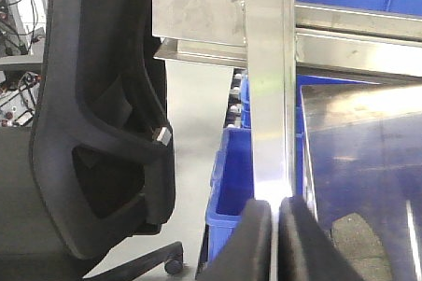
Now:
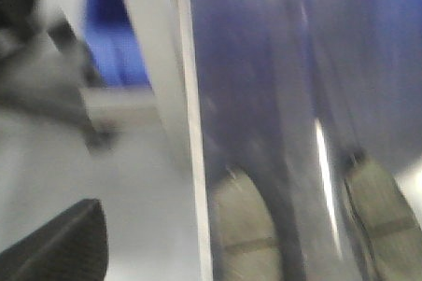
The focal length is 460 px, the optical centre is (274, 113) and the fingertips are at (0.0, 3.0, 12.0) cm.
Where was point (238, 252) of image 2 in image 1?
[353, 261]
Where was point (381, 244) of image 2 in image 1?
out of view
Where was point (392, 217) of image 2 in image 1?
out of view
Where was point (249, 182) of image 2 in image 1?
[360, 219]
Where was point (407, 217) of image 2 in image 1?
out of view
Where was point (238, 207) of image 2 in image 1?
[351, 232]
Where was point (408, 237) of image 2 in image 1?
out of view
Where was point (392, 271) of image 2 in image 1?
out of view
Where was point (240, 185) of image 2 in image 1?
[352, 219]
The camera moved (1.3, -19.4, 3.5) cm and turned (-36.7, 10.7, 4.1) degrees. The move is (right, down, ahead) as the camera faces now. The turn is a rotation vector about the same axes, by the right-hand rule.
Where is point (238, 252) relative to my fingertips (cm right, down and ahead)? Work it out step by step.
In image 1: (353, 261)
Lens distortion: small
Corrected for the turn = (353, 261) rotated by (36.7, -10.7, -4.1) degrees = (263, -48)
Disparity in y = -48 - 252 = -300 px
Pixels from centre = -48 - 113 = -161 px
Depth = (focal length * move down - pixels from centre * move ahead) / disparity = (460 * (-19.4) - (-161) * 3.5) / (-300) = (-8924 - (-563.5)) / (-300) = -8360.5 / (-300) = 27.9 cm
Right of the camera = (x - centre x) * depth / focal length = (238 - 274) * 27.9 / 460 = -2.2 cm
Down from the camera = (y - centre y) * depth / focal length = (252 - 113) * 27.9 / 460 = 8.4 cm
From the fingertips = (right, down, depth) - fingertips = (-2.2, 8.4, 27.9) - (0.0, 3.0, 12.0) = (-2.2, 5.4, 15.9) cm
Would closing now pinch that exact spot? no
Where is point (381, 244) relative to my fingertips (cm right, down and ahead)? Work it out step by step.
In image 1: out of view, so can't triangulate
Depth: about 28.5 cm
Right of the camera = (x - centre x) * depth / focal length = (381 - 274) * 28.5 / 460 = 6.6 cm
Down from the camera = (y - centre y) * depth / focal length = (244 - 113) * 28.5 / 460 = 8.1 cm
From the fingertips = (right, down, depth) - fingertips = (6.6, 8.1, 28.5) - (0.0, 3.0, 12.0) = (6.6, 5.1, 16.5) cm
Would closing now pinch that exact spot? no
